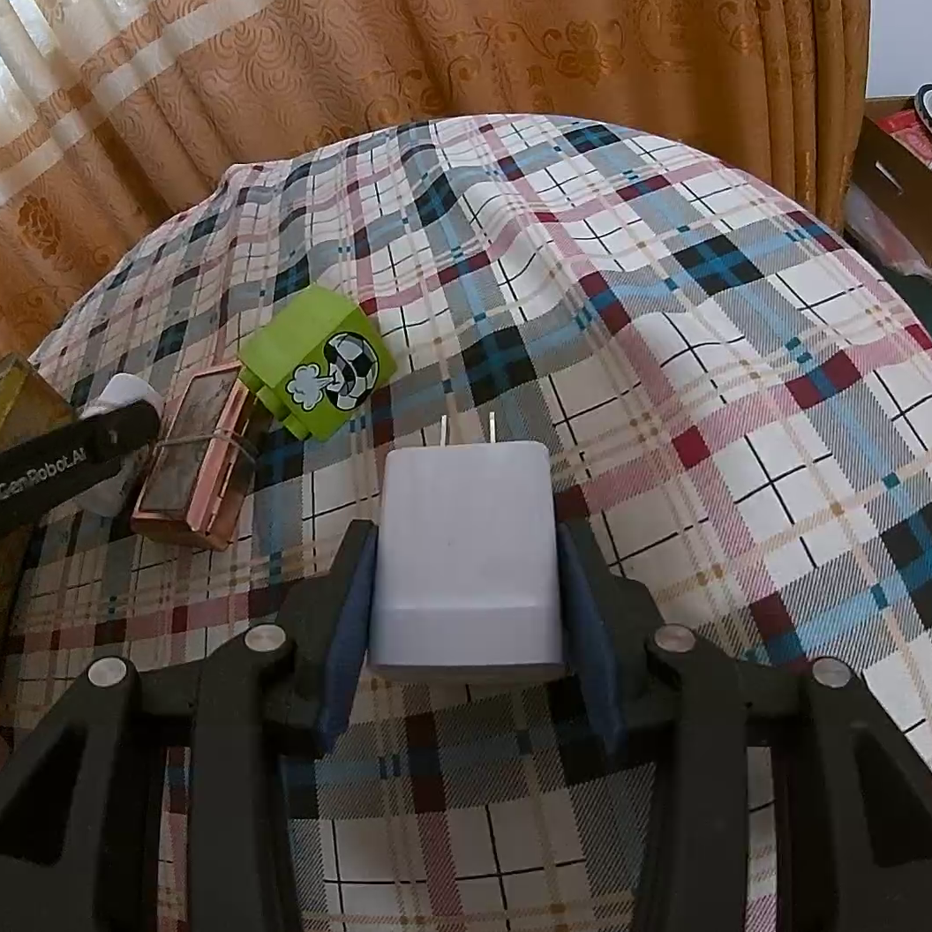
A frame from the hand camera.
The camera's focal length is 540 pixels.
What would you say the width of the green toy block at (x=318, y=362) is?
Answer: 43 mm
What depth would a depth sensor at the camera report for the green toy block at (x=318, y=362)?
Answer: 163 mm
